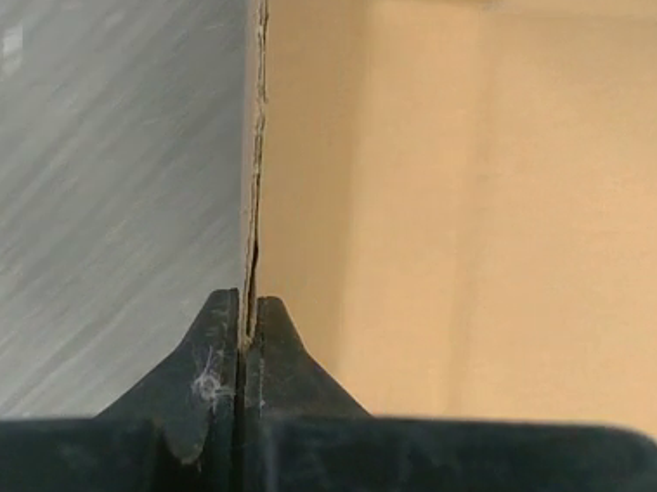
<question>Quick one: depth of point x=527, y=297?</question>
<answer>362 mm</answer>
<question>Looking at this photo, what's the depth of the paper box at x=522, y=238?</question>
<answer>358 mm</answer>
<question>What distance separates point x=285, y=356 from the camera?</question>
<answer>106 mm</answer>
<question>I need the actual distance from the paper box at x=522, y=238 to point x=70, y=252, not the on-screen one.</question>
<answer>247 mm</answer>
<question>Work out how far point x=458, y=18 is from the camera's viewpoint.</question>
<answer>341 mm</answer>
